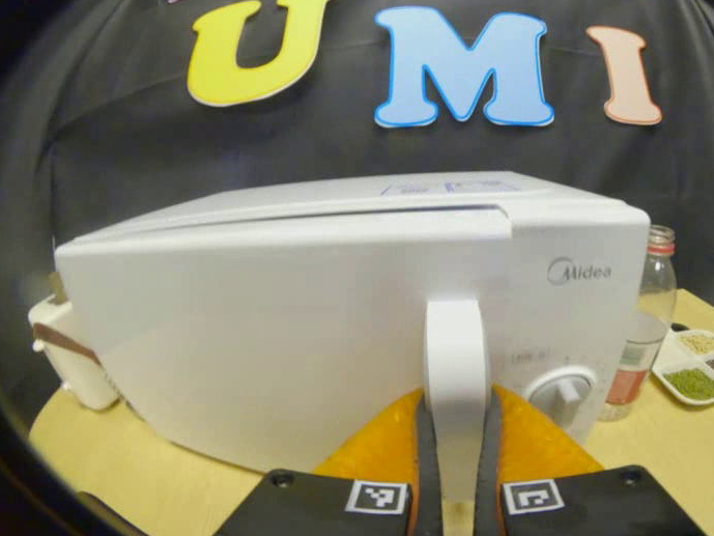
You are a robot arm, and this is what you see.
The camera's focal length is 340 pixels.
### From where the camera stands, is the white boxy microwave oven at column 290, row 320 or the point at column 296, row 91 closer?
the white boxy microwave oven at column 290, row 320

### From where the camera stands, is the point at column 597, row 445 or the point at column 591, row 397 closer?
the point at column 591, row 397

### From where the camera stands, is the point at column 406, row 431 or the point at column 469, row 240 closer?
the point at column 406, row 431

